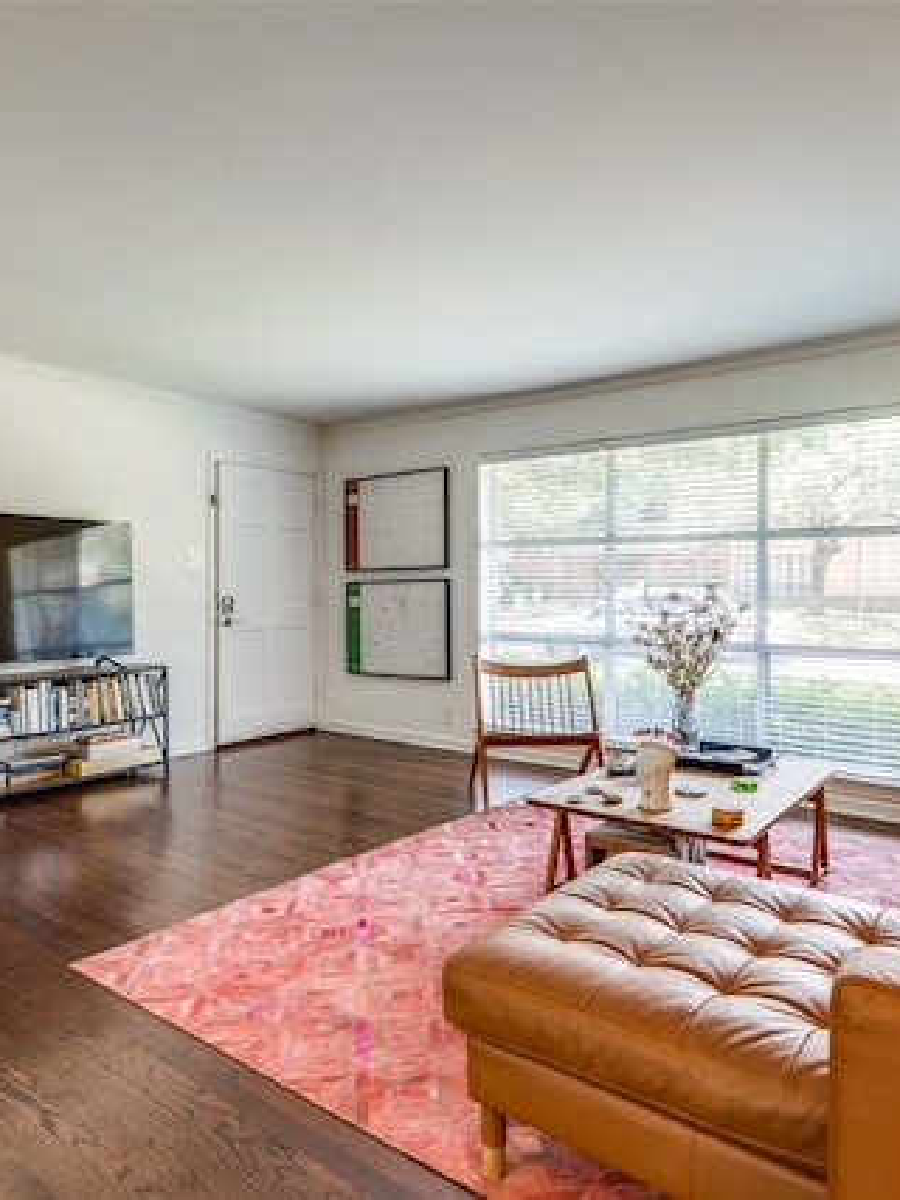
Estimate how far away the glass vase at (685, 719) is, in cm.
325.2
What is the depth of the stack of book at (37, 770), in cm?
428.1
